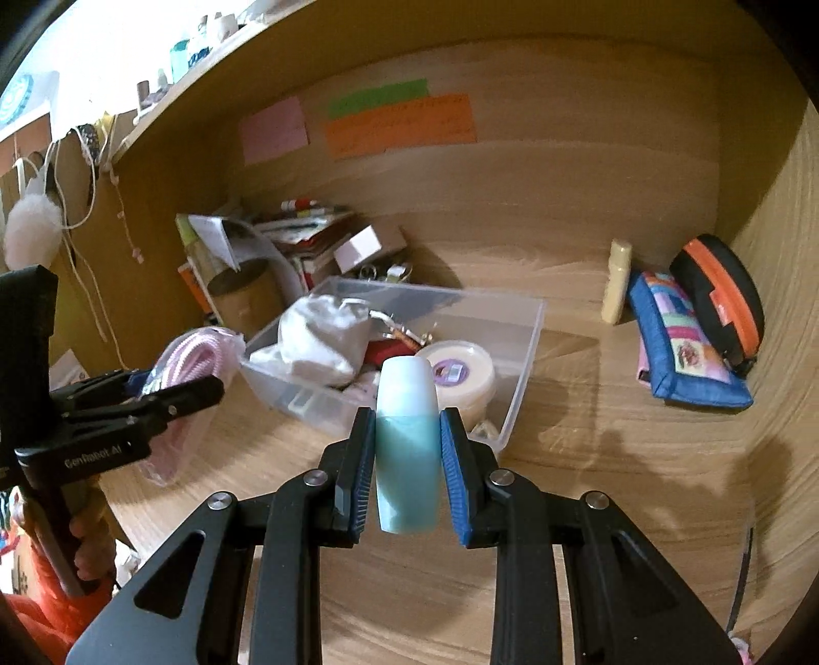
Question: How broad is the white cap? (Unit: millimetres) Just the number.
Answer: 22

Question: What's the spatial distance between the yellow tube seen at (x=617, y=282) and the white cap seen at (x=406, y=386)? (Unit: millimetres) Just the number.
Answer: 304

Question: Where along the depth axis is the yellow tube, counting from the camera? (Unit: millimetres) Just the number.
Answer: 292

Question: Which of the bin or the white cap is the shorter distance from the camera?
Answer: white cap

